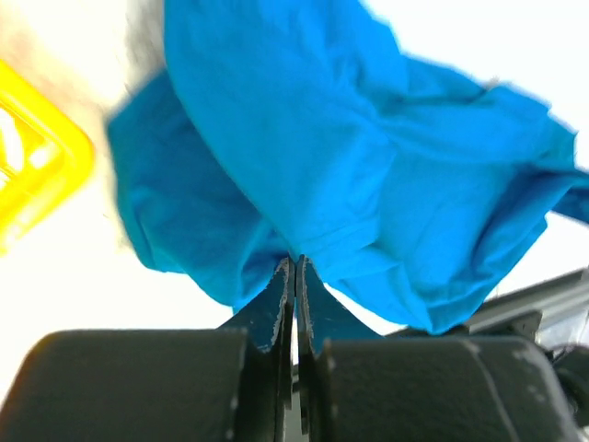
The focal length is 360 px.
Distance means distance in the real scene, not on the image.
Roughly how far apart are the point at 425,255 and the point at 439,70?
0.617 ft

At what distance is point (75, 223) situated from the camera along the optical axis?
0.735ft

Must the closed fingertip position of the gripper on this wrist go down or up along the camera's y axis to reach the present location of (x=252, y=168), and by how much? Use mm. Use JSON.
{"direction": "up", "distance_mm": 51}

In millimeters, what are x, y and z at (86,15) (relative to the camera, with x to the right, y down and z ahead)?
(-116, -113, 195)

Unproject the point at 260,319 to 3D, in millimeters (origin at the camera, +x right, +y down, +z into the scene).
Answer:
(-9, 23, 86)

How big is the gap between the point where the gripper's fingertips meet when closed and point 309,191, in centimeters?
10.3

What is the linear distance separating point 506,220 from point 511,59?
171mm

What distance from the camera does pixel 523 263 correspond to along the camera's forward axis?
0.513 metres

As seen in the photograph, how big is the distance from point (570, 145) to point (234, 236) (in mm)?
405

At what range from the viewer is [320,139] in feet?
0.813

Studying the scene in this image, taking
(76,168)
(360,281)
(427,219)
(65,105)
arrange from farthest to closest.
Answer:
(427,219), (360,281), (65,105), (76,168)

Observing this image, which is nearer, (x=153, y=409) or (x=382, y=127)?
(x=153, y=409)

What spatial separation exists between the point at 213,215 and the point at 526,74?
373mm

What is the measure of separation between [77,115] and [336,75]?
16.4 cm

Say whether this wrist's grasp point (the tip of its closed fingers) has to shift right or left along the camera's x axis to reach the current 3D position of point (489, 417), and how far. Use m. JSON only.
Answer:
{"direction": "right", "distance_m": 0.017}

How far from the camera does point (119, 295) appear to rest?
25.1cm

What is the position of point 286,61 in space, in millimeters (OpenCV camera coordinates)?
(-8, -99, 221)

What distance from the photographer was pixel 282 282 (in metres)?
0.114

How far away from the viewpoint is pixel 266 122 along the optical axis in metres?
0.223

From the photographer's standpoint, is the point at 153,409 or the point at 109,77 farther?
the point at 109,77

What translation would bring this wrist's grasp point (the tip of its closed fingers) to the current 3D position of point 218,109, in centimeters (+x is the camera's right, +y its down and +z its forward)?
(-4.5, -8.3, 5.7)

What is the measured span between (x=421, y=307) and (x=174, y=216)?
0.286m

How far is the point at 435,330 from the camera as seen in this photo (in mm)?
416

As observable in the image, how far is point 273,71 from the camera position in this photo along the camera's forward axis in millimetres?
218

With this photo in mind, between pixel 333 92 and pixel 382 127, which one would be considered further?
pixel 382 127

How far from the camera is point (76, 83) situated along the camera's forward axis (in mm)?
202

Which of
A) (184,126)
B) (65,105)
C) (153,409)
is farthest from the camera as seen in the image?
(184,126)
